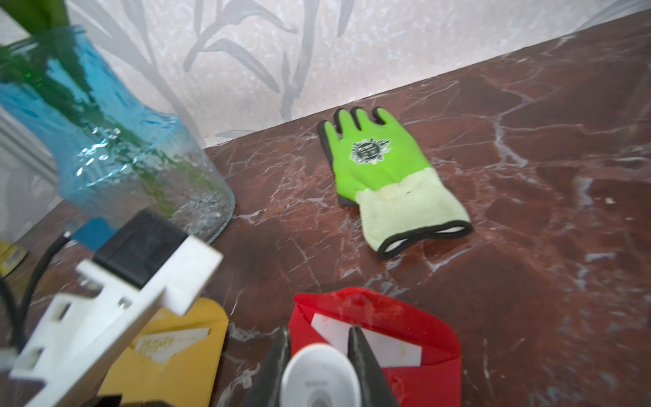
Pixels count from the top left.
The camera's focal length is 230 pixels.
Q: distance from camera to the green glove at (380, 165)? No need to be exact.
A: Approximately 10 inches
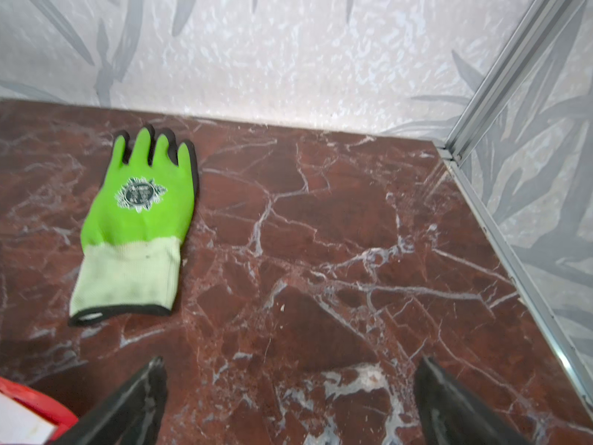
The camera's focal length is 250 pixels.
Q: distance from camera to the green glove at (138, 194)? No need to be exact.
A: Approximately 10 inches
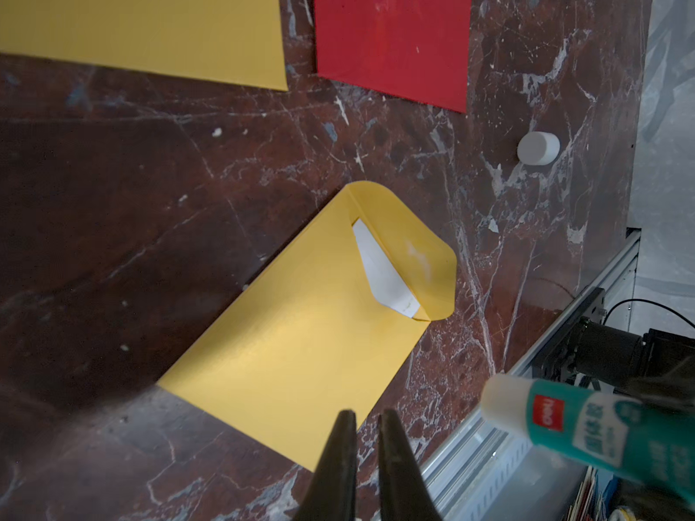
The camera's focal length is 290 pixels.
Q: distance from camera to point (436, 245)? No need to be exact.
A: Approximately 7 inches
